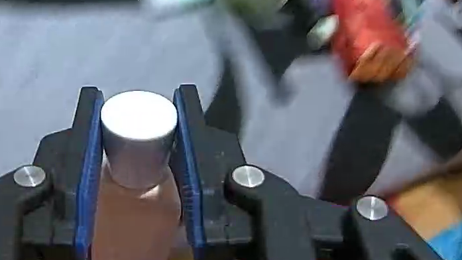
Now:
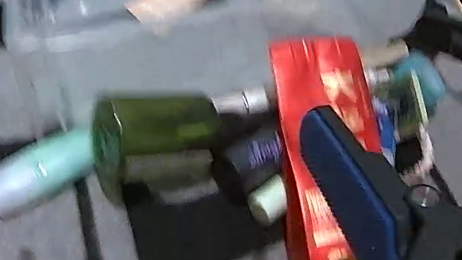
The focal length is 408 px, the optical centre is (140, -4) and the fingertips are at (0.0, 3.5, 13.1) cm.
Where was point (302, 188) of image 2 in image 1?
[349, 18]
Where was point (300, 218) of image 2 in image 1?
[349, 31]
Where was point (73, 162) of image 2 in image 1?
out of view
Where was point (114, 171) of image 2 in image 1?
out of view
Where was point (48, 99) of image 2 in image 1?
out of view
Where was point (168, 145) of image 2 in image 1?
out of view
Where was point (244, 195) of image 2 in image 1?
[307, 27]
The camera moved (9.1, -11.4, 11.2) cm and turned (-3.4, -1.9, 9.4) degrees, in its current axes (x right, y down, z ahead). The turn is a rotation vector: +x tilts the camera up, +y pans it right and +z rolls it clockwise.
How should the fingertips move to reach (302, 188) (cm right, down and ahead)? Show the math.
Match in image 1: (349, 18)
Lens distortion: too large to triangulate
Depth by eye ≈ 15.6 cm
Right of the camera ≈ 7.2 cm
Down from the camera ≈ 8.5 cm
From the fingertips = (right, down, depth) − fingertips = (7.2, 8.5, 15.6) − (0.0, 3.5, 13.1) = (7.2, 5.0, 2.5) cm
Would closing now pinch that exact spot? no
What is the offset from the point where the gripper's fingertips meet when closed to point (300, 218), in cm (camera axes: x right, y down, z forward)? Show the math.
Match in image 1: (349, 31)
Lens distortion: too large to triangulate
Depth by eye ≈ 14.8 cm
Right of the camera ≈ 6.9 cm
Down from the camera ≈ 9.7 cm
From the fingertips = (right, down, depth) − fingertips = (6.9, 9.7, 14.8) − (0.0, 3.5, 13.1) = (6.9, 6.2, 1.7) cm
Would closing now pinch that exact spot? no
